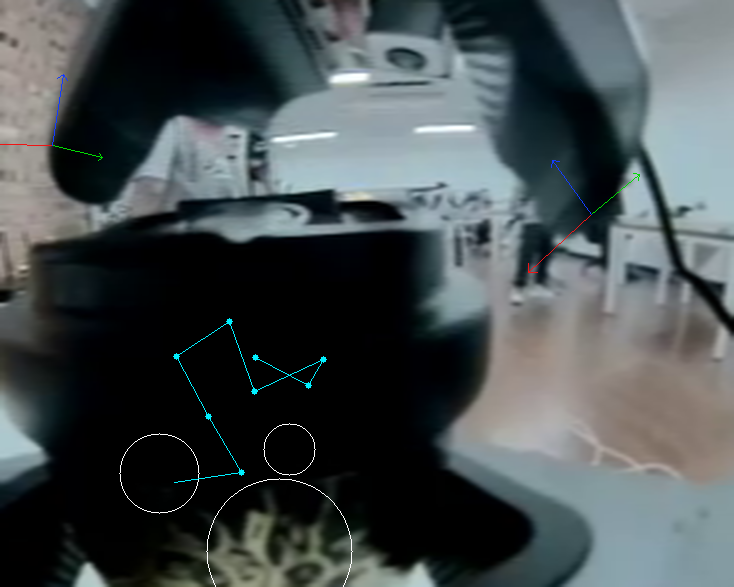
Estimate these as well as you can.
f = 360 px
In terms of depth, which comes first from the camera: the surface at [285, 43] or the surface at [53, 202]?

surface at [285, 43]

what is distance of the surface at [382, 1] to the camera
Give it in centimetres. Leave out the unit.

11.4

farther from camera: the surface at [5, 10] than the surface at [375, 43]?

Yes

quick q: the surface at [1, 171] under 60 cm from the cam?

No

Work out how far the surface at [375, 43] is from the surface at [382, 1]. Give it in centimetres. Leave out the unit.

1.6

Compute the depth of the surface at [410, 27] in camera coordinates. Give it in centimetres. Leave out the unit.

11.5

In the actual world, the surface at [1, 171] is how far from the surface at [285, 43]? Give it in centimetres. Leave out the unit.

146.5

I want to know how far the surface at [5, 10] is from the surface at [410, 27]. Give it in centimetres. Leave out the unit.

178.7

